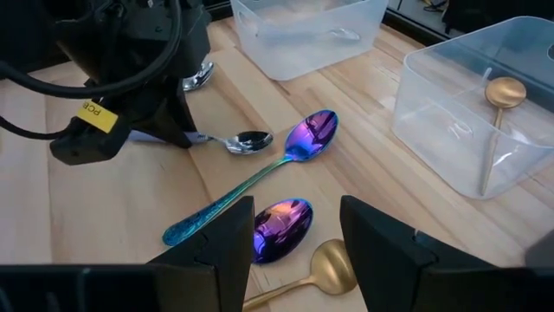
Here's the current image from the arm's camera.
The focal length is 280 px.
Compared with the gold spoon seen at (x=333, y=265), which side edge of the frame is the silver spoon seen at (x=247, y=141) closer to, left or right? left
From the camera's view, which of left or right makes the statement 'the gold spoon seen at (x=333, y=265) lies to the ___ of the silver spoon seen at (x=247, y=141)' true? right
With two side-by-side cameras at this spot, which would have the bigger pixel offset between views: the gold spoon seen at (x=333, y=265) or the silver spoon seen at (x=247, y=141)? the gold spoon
